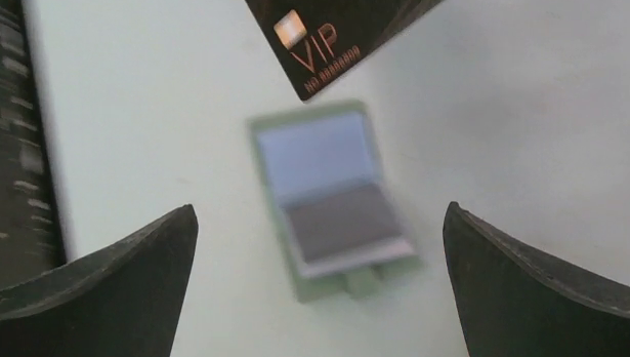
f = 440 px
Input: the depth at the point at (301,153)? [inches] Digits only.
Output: 14.5
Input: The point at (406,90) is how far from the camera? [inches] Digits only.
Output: 16.1
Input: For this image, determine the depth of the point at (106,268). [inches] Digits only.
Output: 3.7
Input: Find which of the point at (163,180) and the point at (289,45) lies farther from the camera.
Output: point at (163,180)
